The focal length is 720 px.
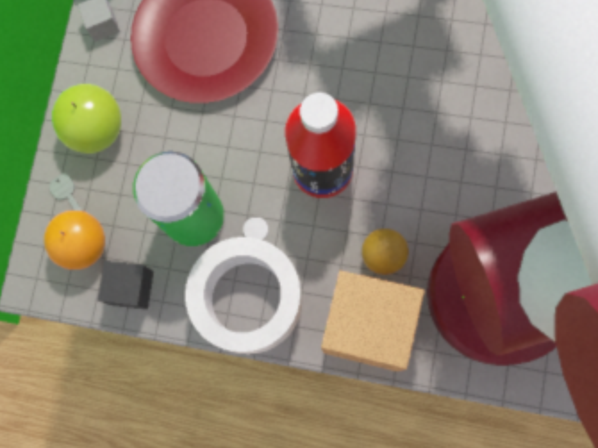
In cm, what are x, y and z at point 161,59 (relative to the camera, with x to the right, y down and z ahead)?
(-15.1, -18.0, 79.1)

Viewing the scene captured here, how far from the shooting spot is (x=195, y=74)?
790mm

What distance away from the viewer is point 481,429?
129.2 cm

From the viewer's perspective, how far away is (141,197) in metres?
0.638

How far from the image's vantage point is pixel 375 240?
699 mm

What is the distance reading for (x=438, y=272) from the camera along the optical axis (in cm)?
69.6

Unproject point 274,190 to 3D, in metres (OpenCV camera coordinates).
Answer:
(-0.027, -0.035, 0.760)

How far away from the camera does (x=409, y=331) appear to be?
0.621 meters

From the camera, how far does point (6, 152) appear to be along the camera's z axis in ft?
4.060

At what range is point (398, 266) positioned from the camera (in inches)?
27.65

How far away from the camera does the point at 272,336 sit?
2.223 feet
